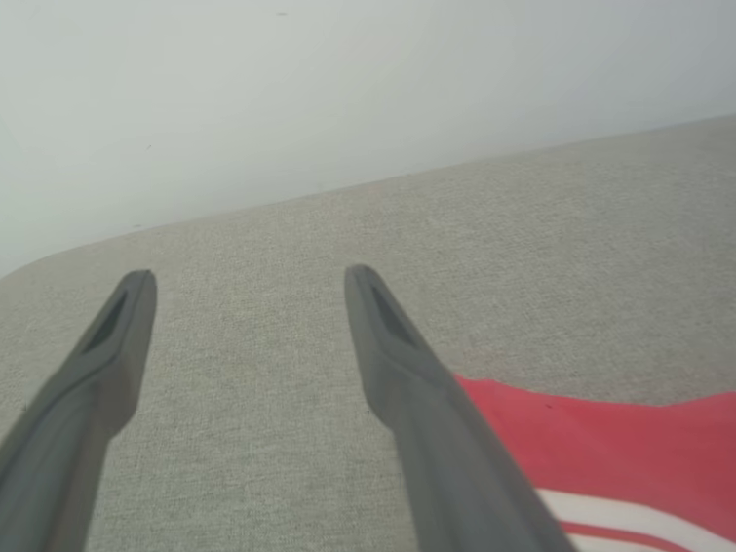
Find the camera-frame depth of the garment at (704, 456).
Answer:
From the viewpoint of this photo, the garment at (704, 456) is 20.0 cm away.
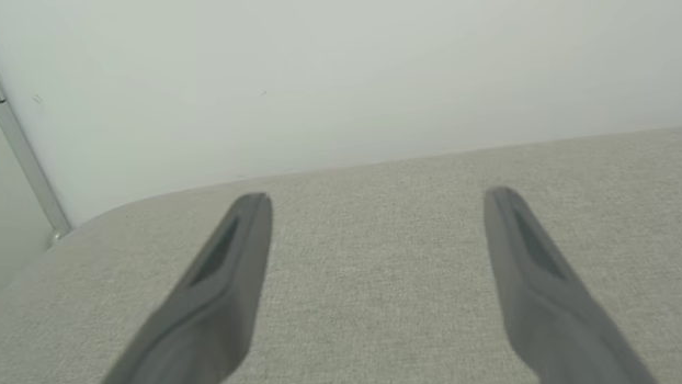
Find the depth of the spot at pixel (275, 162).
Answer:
From the viewpoint of this photo, the spot at pixel (275, 162) is 75.7 cm away.
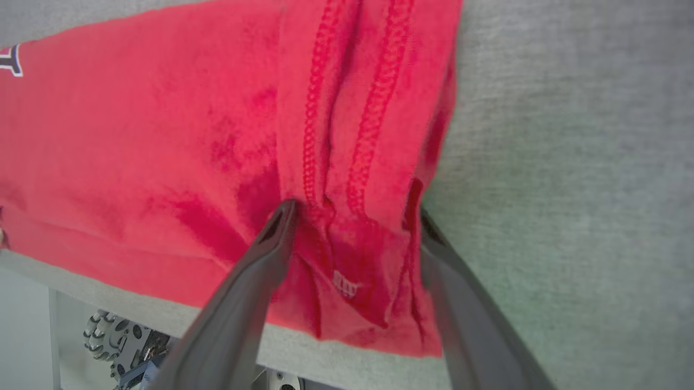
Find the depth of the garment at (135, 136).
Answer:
From the viewpoint of this photo, the garment at (135, 136) is 12.3 cm away.
